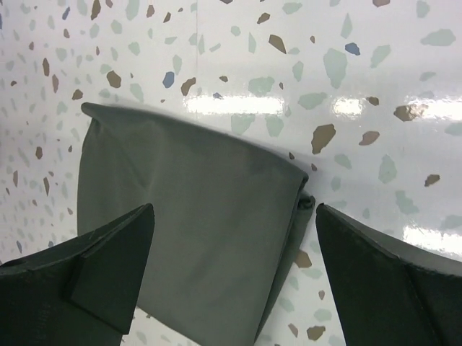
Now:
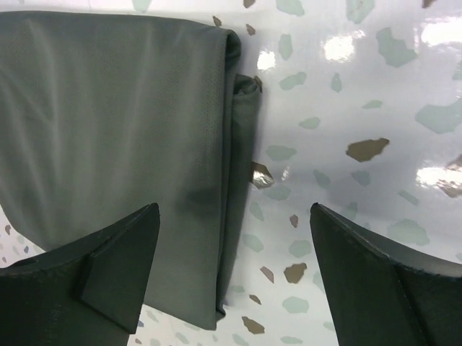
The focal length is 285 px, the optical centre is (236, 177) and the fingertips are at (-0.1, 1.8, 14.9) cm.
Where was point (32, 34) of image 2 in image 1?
[152, 130]
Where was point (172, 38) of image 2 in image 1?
[261, 164]
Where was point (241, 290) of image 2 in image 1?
[268, 339]
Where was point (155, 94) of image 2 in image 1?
[239, 196]
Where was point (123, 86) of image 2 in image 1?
[213, 183]
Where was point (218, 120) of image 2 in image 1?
[285, 227]
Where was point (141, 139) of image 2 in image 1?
[219, 220]
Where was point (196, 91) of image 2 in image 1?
[273, 203]
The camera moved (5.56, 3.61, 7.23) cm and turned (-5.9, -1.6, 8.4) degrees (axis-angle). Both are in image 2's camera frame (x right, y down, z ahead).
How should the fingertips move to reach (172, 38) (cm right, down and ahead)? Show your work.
In image 1: (261, 164)
Lens distortion: small
With the camera's turn undone = (261, 164) rotated by (5.9, 1.6, -8.4) degrees = (265, 130)
Parallax in x = 265 - 172 = 93 px
Pixels from centre = 265 - 236 = 29 px
Depth = (focal length * move right - pixels from centre * move ahead) / parallax = (285 * 5.56 - 29 * 7.23) / 93 = (1584.6 - 209.67) / 93 = 1374.93 / 93 = 14.8 cm
Right of the camera = (x - centre x) * depth / focal length = (172 - 236) * 14.8 / 285 = -3.3 cm
Down from the camera = (y - centre y) * depth / focal length = (38 - 177) * 14.8 / 285 = -7.2 cm
From the fingertips = (right, down, depth) - fingertips = (-3.3, -7.2, 14.8) - (-0.1, 1.8, 14.9) = (-3.2, -9.0, -0.1) cm
Between the fingers? no
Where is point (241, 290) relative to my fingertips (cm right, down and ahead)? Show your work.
In image 1: (268, 339)
Lens distortion: small
With the camera's turn undone = (268, 339) rotated by (5.9, 1.6, -8.4) degrees = (294, 296)
Parallax in x = 294 - 241 = 53 px
Pixels from centre = 294 - 236 = 58 px
Depth = (focal length * move right - pixels from centre * move ahead) / parallax = (285 * 5.56 - 58 * 7.23) / 53 = (1584.6 - 419.34) / 53 = 1165.26 / 53 = 22.0 cm
Right of the camera = (x - centre x) * depth / focal length = (241 - 236) * 22.0 / 285 = 0.4 cm
Down from the camera = (y - centre y) * depth / focal length = (290 - 177) * 22.0 / 285 = 8.7 cm
From the fingertips = (right, down, depth) - fingertips = (0.4, 8.7, 22.0) - (-0.1, 1.8, 14.9) = (0.5, 6.9, 7.1) cm
Between the fingers? no
